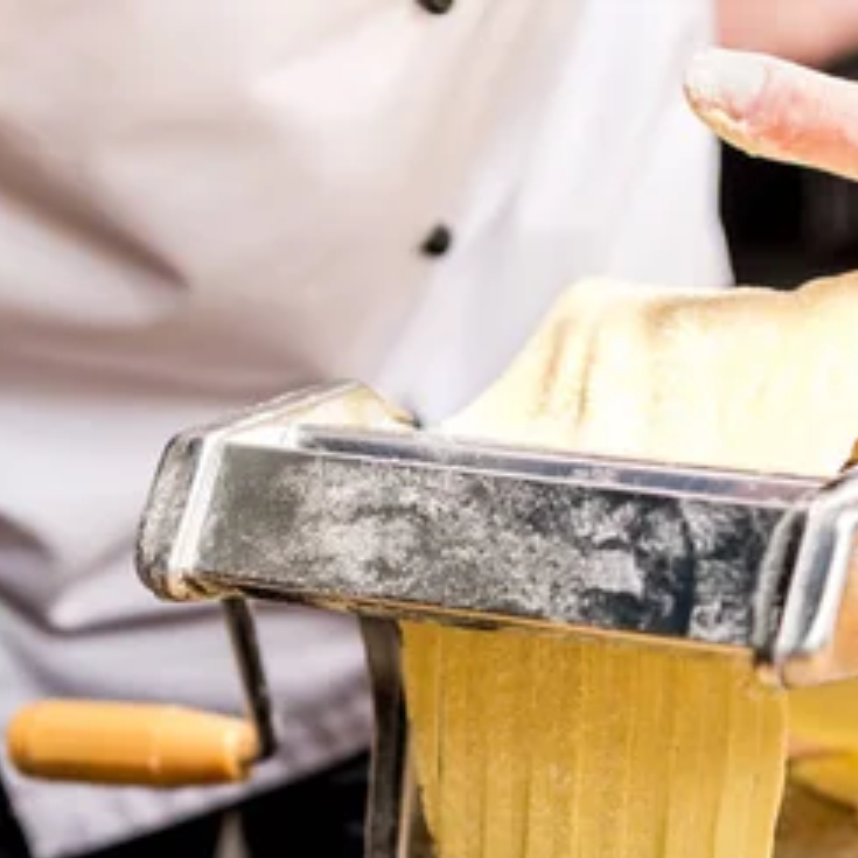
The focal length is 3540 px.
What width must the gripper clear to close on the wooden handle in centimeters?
1.9 cm.
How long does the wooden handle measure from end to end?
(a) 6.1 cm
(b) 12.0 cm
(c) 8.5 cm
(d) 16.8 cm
a
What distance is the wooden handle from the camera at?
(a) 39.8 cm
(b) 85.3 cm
b
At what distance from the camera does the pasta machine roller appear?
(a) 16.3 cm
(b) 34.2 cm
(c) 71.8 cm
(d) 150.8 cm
c
